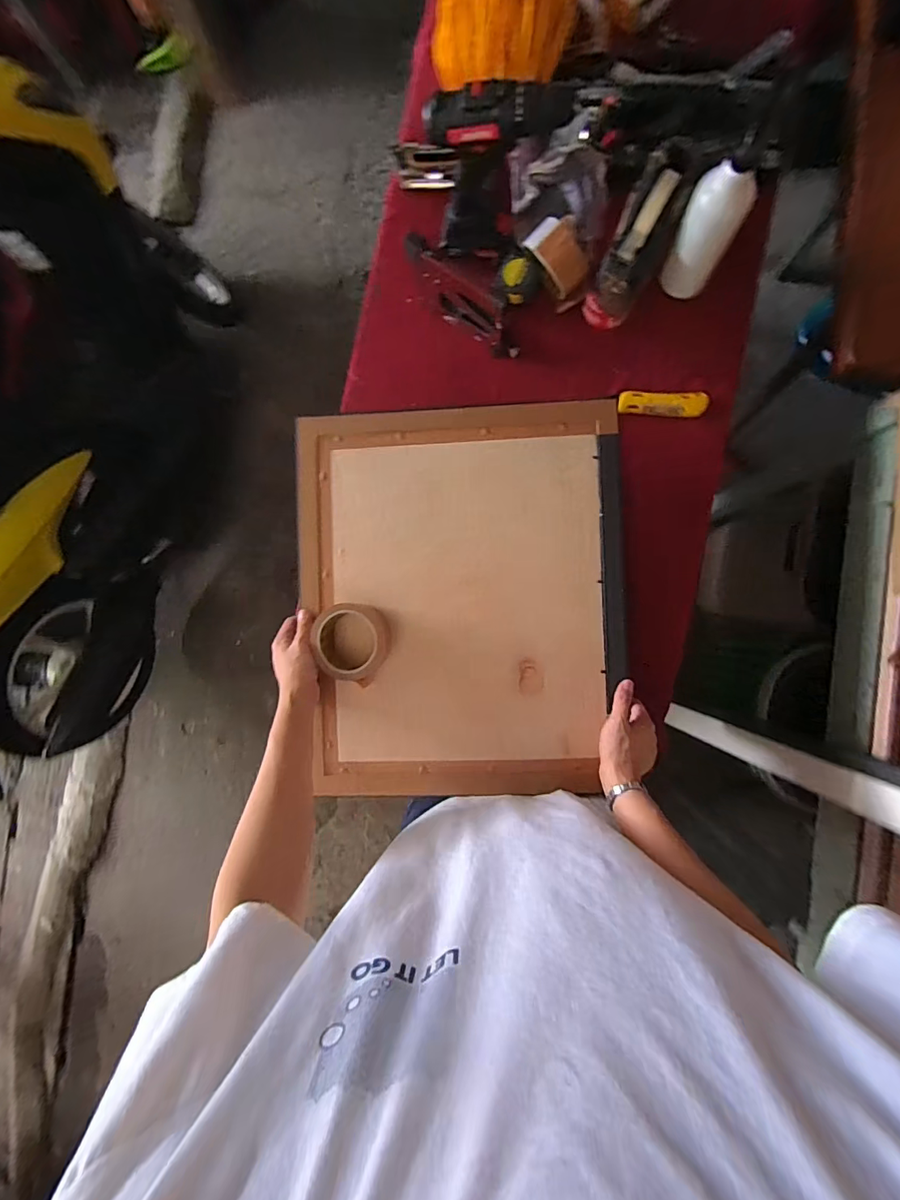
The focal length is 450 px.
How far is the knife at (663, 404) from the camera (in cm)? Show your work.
Opposite edges: (617, 404), (709, 405)
Actual span parallel to the image plane ≈ 13.9 cm
Apparent span = √((709 − 617)² + (405 − 404)²) = 92 px
Depth = focal length × actual span / apparent span = 450 × 13.9 / 92 = 68.0 cm
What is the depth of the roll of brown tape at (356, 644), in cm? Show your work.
Opposite edges: (311, 643), (391, 643)
Actual span parallel to the image plane ≈ 10.9 cm
Apparent span = 391 − 311 = 80 px
Depth = focal length × actual span / apparent span = 450 × 10.9 / 80 = 61.3 cm
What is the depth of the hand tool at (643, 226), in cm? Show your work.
Opposite edges: (681, 146), (601, 331)
Actual span parallel to the image plane ≈ 28.9 cm
Apparent span = √((681 − 601)² + (331 − 146)²) = 202 px
Depth = focal length × actual span / apparent span = 450 × 28.9 / 202 = 64.4 cm
